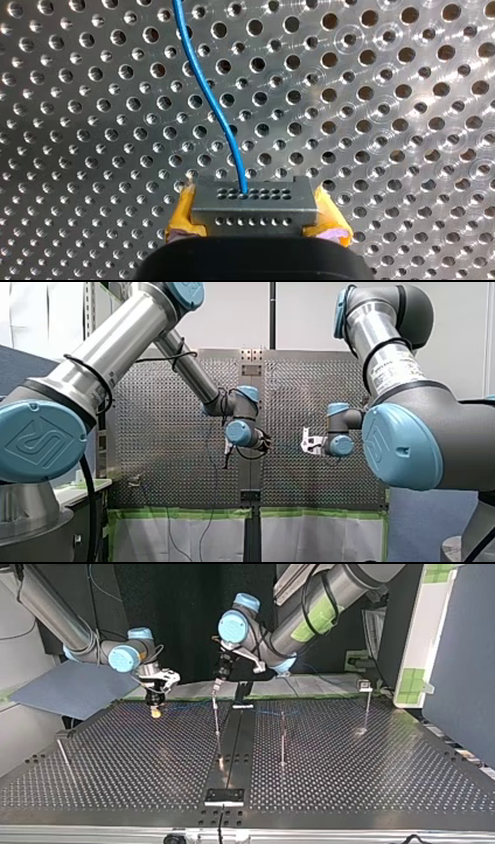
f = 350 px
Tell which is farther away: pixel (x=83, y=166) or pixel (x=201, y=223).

Pixel (x=83, y=166).

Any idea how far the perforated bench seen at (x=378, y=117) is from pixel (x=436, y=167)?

4.9 cm.

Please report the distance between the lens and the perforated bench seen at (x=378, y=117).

20.5 cm.

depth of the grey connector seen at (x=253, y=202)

11.6 cm.

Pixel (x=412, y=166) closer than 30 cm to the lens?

Yes.

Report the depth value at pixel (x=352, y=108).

20.5 cm.

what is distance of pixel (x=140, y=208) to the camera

25.5 cm.

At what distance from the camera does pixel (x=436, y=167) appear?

21.4 cm.

